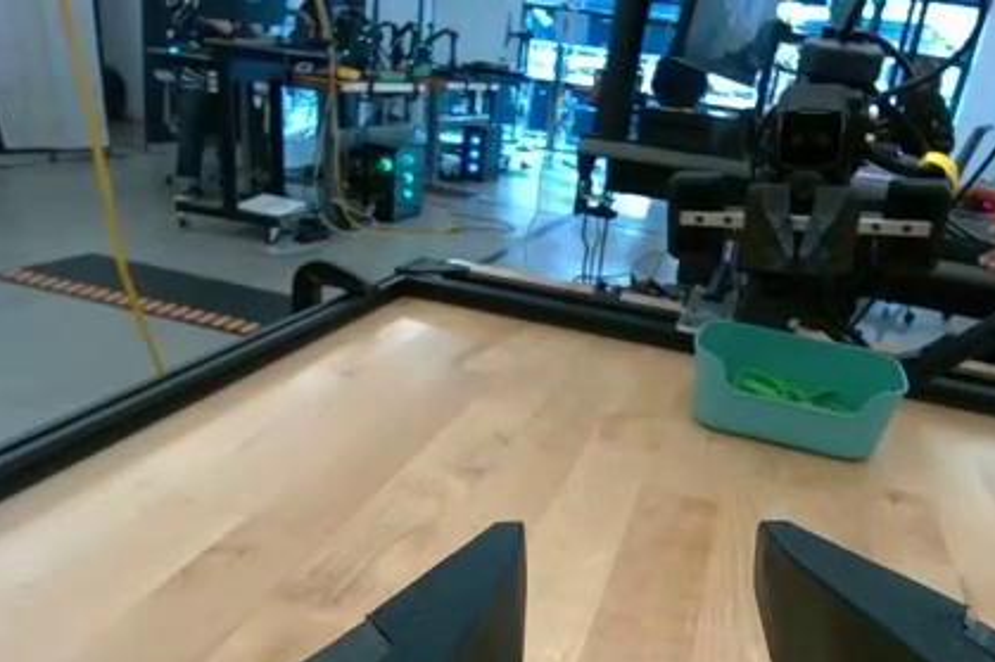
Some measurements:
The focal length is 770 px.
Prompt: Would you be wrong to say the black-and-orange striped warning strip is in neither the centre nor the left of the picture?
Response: yes

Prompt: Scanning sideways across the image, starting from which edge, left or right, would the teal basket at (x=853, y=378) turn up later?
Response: left

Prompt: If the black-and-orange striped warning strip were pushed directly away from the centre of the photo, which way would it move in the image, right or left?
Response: left

